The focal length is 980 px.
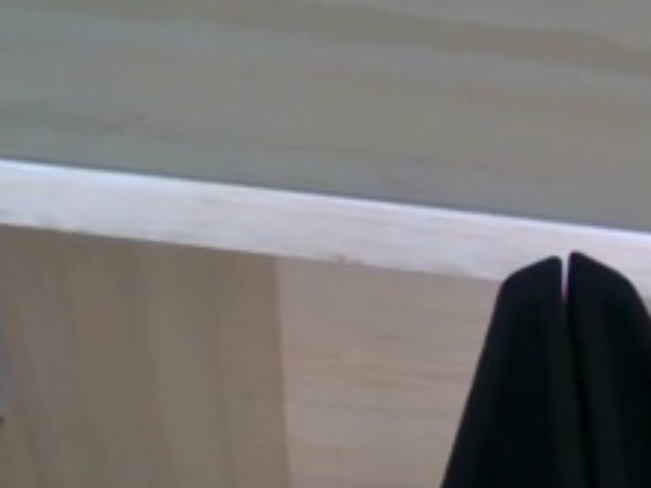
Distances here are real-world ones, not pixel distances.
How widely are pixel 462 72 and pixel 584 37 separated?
0.174ft

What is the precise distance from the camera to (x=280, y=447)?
84.7 centimetres

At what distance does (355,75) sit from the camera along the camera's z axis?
29.5 centimetres

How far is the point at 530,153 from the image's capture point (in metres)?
0.257

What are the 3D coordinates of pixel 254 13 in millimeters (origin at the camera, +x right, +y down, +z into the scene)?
(-22, -74, 335)

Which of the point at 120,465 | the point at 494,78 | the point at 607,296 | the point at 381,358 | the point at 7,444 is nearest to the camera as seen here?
the point at 607,296

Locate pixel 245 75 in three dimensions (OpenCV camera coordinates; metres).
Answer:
(-0.022, -0.047, 0.294)

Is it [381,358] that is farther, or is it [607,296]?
[381,358]

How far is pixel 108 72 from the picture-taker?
296 millimetres

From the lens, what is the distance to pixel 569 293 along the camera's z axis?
100 millimetres

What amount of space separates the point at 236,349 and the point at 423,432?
8.78 inches

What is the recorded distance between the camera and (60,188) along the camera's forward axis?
0.254 metres

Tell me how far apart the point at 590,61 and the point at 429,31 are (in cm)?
5.3

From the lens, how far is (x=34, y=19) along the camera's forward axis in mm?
329

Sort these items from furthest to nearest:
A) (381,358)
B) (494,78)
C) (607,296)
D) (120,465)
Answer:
(381,358), (120,465), (494,78), (607,296)

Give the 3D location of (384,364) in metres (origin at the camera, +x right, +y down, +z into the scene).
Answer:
(0.049, 0.102, 0.805)

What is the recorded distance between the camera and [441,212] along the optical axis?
0.234 metres

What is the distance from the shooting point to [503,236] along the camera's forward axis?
0.232 metres

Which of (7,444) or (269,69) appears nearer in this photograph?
(269,69)

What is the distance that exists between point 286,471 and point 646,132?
2.153ft

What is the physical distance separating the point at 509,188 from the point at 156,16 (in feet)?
0.478

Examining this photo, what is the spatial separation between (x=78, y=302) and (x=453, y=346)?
40.3cm
